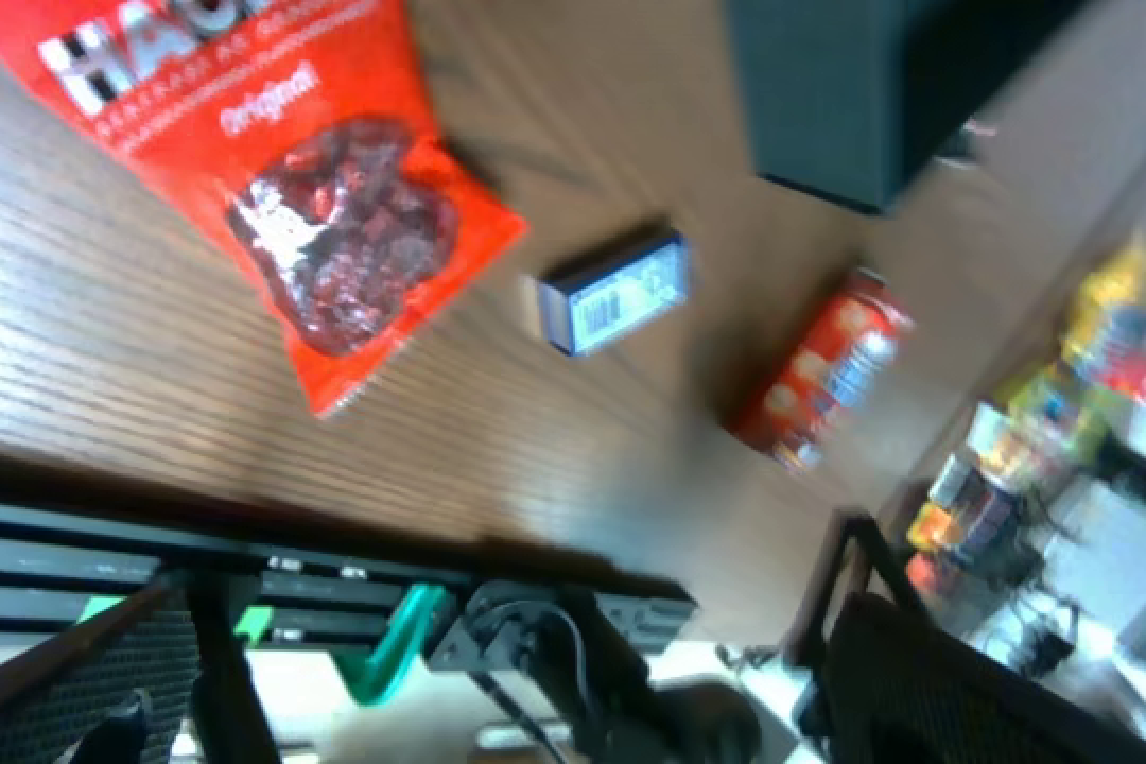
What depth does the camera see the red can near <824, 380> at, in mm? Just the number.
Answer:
473
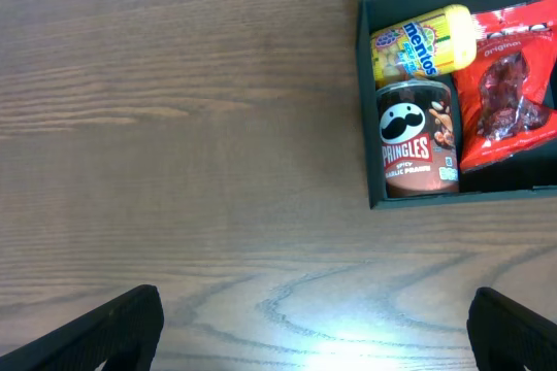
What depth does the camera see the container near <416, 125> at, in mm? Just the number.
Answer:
283
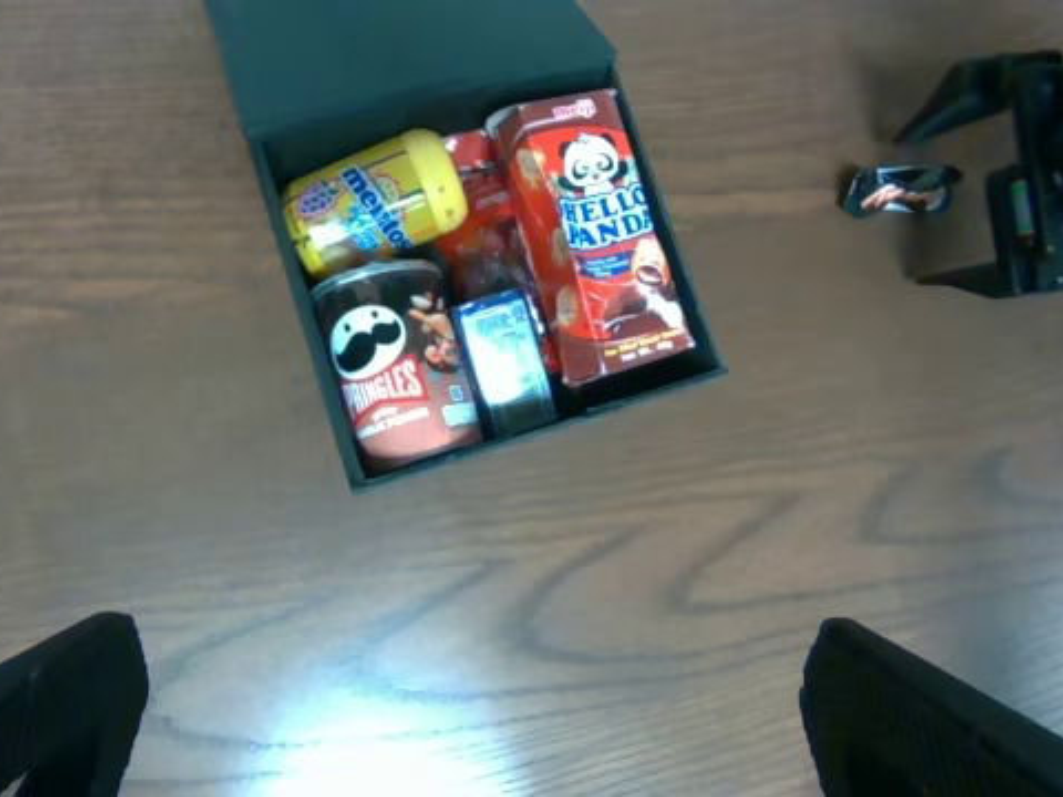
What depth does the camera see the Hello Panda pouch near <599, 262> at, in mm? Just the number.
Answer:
360
